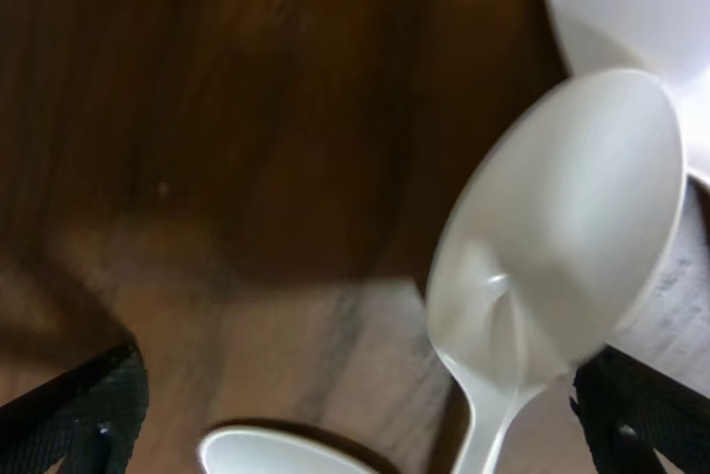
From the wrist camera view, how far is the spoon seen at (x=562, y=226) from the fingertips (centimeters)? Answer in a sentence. The gap from the gripper tips to the spoon seen at (x=562, y=226) is around 5 cm.
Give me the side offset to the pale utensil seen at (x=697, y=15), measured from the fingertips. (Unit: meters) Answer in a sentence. The left-right offset of the pale utensil seen at (x=697, y=15) with respect to the end effector is 0.05 m to the right.
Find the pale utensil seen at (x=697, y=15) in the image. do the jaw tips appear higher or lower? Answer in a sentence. In the image, the jaw tips appear lower than the pale utensil seen at (x=697, y=15).
